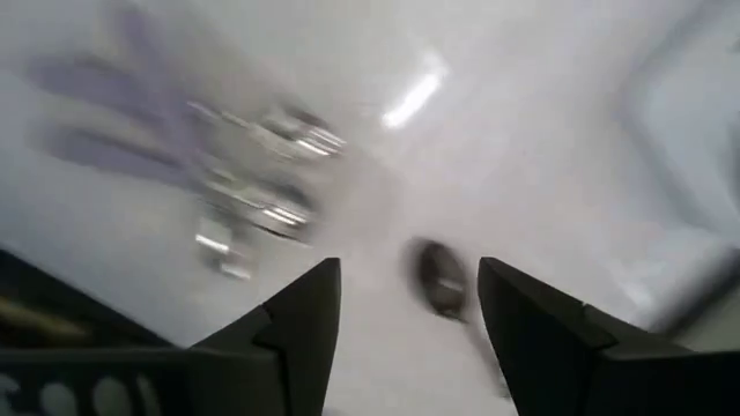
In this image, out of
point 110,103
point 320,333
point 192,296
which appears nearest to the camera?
point 320,333

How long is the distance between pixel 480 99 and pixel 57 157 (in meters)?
0.24

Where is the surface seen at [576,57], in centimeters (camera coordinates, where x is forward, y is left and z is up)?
(25.7, -13.9, 10.5)

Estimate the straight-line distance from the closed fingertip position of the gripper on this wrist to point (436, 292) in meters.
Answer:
0.16

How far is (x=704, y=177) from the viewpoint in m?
0.31

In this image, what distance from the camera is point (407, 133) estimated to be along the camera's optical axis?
23.9 centimetres

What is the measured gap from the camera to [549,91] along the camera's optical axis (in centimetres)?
26.0

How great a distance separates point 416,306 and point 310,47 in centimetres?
17.7

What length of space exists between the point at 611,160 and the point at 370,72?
0.655ft

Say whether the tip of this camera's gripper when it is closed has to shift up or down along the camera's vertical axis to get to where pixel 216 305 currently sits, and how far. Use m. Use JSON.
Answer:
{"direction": "down", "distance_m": 0.041}

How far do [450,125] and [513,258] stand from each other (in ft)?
0.38

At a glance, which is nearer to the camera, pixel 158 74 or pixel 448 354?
pixel 158 74

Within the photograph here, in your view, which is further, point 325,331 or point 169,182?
point 169,182

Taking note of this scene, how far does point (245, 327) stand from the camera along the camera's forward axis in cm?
6.6

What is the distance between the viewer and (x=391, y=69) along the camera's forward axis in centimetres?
22.7

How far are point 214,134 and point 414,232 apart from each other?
13.7cm

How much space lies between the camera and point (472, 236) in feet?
0.89

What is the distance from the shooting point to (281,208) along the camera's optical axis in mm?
229

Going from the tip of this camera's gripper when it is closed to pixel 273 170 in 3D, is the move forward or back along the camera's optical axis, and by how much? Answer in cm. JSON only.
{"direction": "forward", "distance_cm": 11.3}

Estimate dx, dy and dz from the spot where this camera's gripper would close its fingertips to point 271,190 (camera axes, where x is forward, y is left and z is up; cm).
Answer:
(11.5, 7.2, 3.1)

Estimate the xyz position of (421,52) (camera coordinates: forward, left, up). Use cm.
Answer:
(22.8, -2.9, 9.6)

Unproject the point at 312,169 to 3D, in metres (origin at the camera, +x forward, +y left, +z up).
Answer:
(0.227, 0.037, 0.025)

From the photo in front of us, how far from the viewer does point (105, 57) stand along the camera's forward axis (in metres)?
0.18

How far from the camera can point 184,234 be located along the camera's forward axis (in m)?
0.22

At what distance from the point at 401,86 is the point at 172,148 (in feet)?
0.45

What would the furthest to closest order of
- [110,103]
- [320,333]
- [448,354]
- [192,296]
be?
[448,354] > [192,296] > [110,103] > [320,333]

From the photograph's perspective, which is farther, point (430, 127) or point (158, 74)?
point (430, 127)
